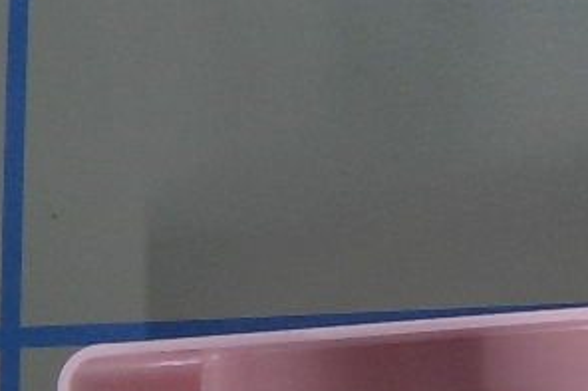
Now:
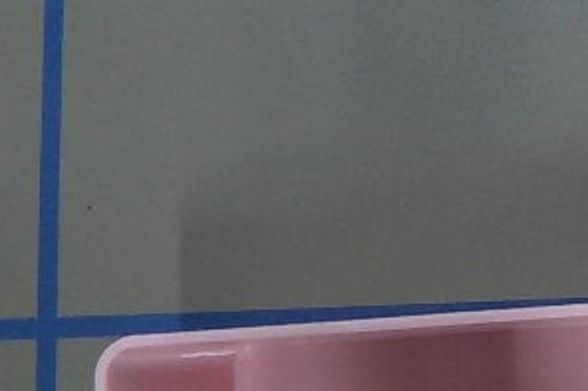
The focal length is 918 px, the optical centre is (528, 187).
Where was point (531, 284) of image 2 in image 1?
[500, 291]
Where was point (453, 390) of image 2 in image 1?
out of view
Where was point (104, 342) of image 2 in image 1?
[69, 351]
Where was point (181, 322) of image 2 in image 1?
[148, 331]
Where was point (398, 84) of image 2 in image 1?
[367, 91]
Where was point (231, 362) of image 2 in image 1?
[198, 370]
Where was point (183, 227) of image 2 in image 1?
[150, 235]
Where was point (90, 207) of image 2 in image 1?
[55, 215]
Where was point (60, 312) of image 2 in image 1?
[24, 322]
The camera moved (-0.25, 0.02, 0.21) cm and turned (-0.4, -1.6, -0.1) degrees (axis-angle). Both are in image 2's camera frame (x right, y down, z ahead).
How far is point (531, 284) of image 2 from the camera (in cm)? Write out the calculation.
Same point in image 1: (500, 291)
Lens distortion: small
Without the rotation = (500, 291) rotated by (0.4, 1.6, 0.1) degrees = (525, 284)
Parallax in x = 525 − 531 = -6 px, too small to triangulate
Depth by eye ≈ 42.9 cm
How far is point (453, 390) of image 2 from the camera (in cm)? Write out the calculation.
Same point in image 1: out of view, so can't triangulate
Depth by eye ≈ 42.5 cm
